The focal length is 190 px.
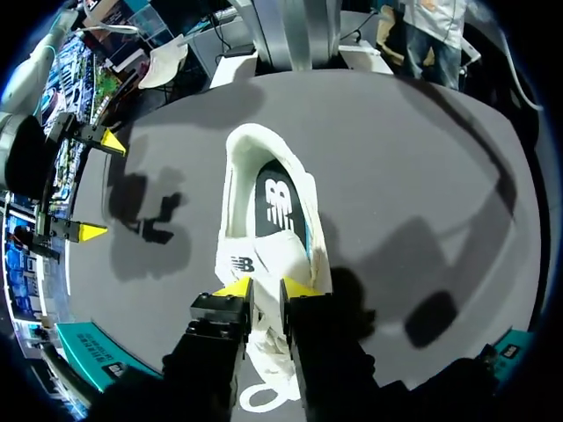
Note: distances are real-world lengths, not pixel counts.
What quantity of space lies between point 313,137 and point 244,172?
0.451 feet

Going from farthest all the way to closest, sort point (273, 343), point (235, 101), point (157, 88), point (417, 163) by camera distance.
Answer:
point (157, 88) > point (235, 101) > point (417, 163) > point (273, 343)

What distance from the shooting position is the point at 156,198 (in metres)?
0.289

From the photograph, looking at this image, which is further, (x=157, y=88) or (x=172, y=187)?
(x=157, y=88)

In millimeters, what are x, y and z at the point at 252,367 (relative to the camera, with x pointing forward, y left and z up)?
(186, 32, -215)

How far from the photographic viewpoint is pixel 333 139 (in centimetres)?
24.8

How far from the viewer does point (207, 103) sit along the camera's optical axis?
0.328m

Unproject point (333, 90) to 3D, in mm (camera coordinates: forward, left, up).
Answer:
(274, -105, 215)

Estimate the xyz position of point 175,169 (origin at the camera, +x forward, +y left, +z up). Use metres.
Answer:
(0.295, 0.179, 0.074)

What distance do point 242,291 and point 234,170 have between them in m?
0.104

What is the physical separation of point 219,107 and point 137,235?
29.2cm

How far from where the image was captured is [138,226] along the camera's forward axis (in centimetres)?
28.3

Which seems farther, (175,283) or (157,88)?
(157,88)

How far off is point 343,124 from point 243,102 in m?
0.187

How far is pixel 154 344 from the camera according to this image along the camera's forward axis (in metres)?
0.218

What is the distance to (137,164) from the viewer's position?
1.079 ft

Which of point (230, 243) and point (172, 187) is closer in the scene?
point (230, 243)

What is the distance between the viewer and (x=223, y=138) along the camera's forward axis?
289 mm

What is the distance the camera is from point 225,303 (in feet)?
0.267

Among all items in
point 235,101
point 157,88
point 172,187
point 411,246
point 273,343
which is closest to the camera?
point 273,343

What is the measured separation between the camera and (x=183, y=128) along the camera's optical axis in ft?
1.053

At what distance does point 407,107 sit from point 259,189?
310 mm

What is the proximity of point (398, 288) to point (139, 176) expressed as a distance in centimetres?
49.6
